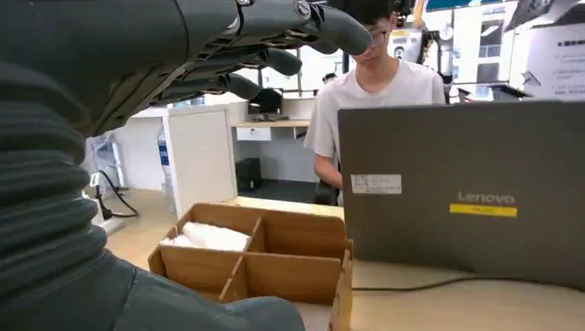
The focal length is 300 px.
[INFO] the surface at (330,225) depth (from camera): 0.304m
[INFO] pixel of the box: (276,261)
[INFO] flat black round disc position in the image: flat black round disc not visible
[INFO] depth at the surface at (312,244): 0.316m
